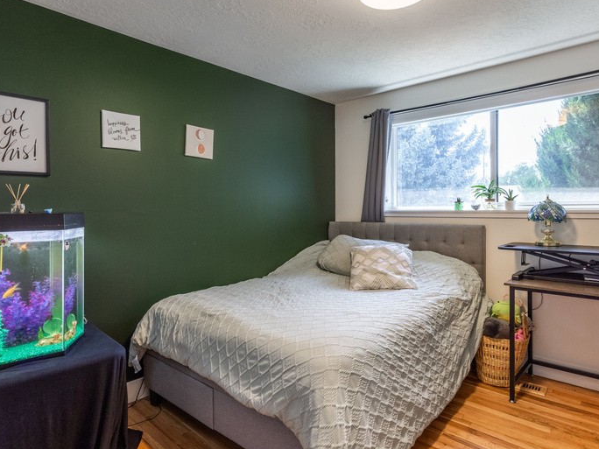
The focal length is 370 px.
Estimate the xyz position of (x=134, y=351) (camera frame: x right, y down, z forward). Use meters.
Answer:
(-1.06, 0.81, 2.46)

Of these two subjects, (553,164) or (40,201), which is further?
(553,164)

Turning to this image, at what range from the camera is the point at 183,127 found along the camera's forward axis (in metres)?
2.76

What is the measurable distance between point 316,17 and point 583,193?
2309mm

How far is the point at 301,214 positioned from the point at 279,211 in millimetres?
303

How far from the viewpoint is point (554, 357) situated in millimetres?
2780

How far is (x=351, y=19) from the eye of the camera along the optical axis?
7.25ft

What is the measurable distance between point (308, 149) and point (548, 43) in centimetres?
216

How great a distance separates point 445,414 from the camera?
235 centimetres

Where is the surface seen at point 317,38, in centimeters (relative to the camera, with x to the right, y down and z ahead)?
(13, -128, 247)

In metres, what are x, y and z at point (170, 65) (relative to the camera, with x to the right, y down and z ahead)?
(-0.94, -1.17, 2.67)

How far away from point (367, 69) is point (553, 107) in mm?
1488

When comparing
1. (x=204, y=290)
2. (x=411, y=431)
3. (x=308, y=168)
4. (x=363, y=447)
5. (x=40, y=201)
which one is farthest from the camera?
(x=308, y=168)

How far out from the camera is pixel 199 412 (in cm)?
210

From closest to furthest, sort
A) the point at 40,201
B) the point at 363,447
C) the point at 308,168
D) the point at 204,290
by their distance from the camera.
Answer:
the point at 363,447
the point at 40,201
the point at 204,290
the point at 308,168

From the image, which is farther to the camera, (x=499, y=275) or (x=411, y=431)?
(x=499, y=275)

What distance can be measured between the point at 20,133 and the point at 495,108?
3.34m

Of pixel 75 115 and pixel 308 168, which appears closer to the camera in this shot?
pixel 75 115

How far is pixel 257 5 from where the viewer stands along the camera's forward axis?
81.4 inches

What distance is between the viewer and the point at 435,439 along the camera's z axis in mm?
2082

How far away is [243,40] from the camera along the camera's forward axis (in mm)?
2509

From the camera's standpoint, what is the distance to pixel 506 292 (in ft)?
9.82

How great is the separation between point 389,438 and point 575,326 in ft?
6.44
